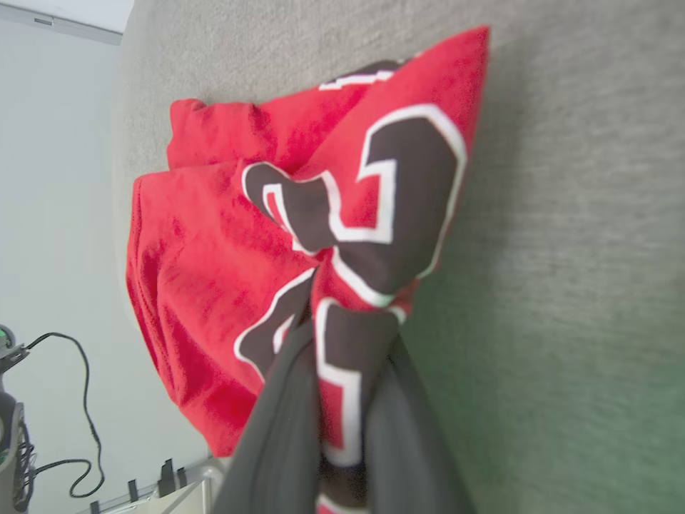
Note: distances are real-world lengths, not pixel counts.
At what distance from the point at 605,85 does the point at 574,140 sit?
1.1 centimetres

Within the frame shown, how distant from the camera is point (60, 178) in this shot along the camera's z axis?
75.2cm

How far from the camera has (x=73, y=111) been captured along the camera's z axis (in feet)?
2.673

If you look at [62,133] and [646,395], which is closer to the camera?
[646,395]

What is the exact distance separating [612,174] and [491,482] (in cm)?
8.9

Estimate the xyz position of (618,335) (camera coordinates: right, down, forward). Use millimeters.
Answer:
(58, 17, 73)

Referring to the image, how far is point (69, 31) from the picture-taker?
31.29 inches

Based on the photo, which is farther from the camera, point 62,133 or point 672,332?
point 62,133

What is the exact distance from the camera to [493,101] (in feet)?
0.279

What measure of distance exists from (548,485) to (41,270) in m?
0.957

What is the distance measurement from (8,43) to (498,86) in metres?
1.103

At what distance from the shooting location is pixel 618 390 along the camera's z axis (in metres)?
0.074

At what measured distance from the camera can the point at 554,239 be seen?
79 millimetres

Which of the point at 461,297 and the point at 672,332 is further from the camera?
the point at 461,297

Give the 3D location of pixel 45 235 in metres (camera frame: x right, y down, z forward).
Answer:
(-0.648, -0.046, 0.732)

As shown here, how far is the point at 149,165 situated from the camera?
13.34 inches

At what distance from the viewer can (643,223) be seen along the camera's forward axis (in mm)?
67

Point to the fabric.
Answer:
(217, 286)
